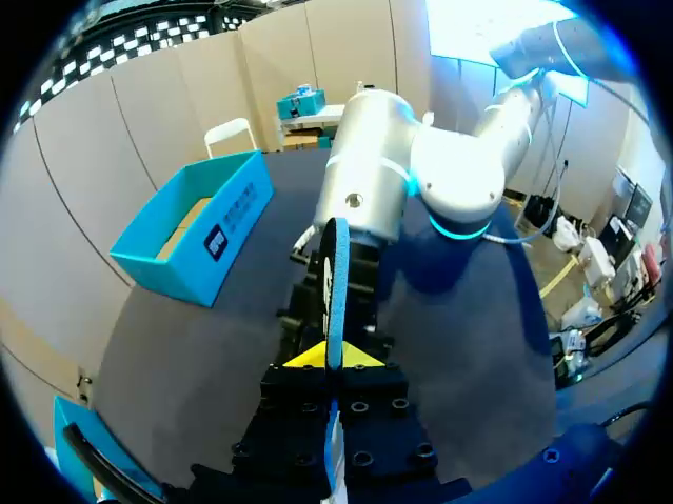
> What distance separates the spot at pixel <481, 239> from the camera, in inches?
about 16.1 inches
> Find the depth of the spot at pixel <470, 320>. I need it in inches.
about 11.9 inches
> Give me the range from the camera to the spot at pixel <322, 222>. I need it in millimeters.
about 217 millimeters
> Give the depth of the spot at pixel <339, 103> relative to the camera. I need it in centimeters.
about 172.2 centimeters
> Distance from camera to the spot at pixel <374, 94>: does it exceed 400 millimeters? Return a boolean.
false
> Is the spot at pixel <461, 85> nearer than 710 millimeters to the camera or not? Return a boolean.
false
